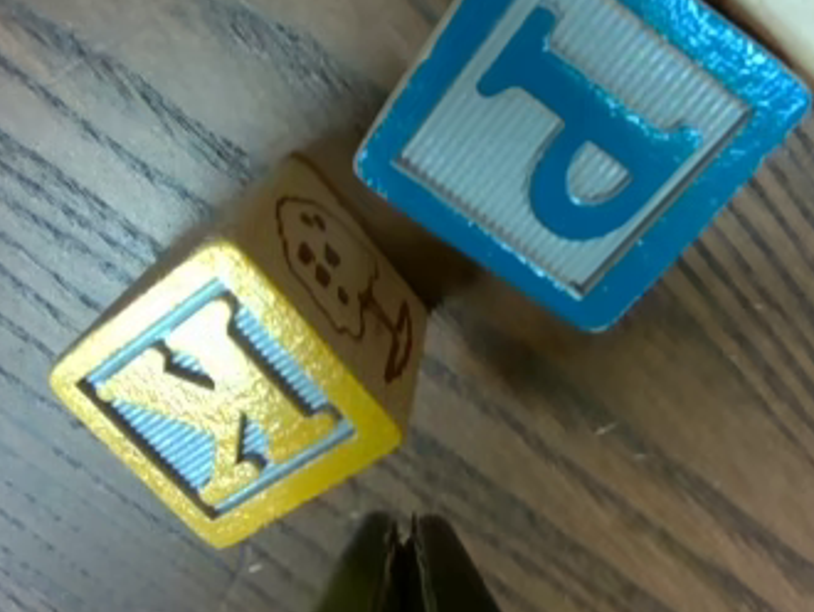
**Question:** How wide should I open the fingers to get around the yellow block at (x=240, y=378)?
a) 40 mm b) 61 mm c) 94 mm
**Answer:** a)

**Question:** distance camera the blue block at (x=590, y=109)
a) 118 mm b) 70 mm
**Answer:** b)

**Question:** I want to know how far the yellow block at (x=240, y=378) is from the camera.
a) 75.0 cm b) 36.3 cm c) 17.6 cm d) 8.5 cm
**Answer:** d)

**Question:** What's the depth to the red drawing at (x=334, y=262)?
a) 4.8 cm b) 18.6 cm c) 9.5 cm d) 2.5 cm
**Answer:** c)

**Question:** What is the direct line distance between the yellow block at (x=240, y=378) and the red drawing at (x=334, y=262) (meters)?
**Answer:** 0.018 m

